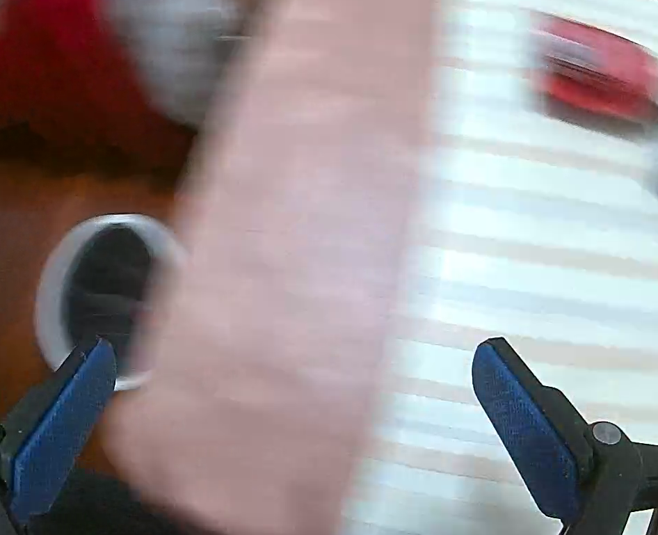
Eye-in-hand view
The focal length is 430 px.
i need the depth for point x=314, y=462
269 millimeters
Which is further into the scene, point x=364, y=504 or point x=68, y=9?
Point x=68, y=9
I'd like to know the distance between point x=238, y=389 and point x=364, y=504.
119 millimeters
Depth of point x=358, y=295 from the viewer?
298 millimeters
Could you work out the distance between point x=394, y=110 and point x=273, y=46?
150 millimeters
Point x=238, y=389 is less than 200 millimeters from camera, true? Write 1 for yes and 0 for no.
0
